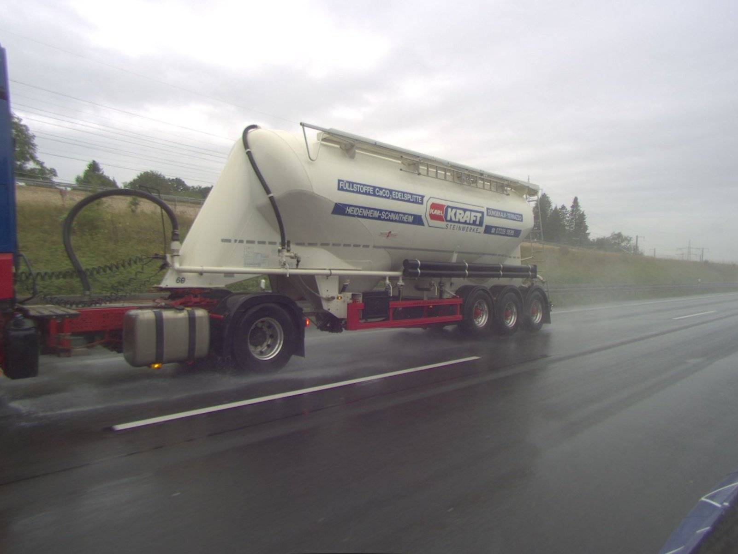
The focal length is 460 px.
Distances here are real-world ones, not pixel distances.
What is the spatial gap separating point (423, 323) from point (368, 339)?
259 centimetres

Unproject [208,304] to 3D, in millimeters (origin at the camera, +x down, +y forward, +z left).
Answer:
(367, 6137, 2180)

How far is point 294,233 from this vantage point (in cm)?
778

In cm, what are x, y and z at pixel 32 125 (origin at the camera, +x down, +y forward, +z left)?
(-152, 461, 352)

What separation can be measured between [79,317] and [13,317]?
2.38 ft

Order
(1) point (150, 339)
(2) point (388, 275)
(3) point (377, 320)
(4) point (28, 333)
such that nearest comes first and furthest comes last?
1. (4) point (28, 333)
2. (1) point (150, 339)
3. (3) point (377, 320)
4. (2) point (388, 275)

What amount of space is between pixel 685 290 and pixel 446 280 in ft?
128

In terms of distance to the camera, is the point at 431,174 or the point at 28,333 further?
the point at 431,174

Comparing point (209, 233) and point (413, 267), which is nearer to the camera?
point (209, 233)

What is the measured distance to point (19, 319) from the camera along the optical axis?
4531mm

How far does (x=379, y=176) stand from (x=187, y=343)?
4.30 meters

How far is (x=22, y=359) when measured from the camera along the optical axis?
459 cm

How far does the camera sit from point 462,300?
9791mm

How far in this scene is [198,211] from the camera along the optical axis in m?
6.93

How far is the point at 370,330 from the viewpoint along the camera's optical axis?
32.2 feet

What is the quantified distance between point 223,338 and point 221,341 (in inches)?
1.8

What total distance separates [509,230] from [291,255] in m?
5.74

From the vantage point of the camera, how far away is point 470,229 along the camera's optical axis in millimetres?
9997

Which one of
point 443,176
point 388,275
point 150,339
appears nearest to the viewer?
point 150,339

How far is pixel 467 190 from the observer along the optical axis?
10053mm

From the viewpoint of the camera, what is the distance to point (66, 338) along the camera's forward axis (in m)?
5.15

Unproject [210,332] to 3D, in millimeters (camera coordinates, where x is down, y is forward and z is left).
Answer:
(709, 6043, 2125)
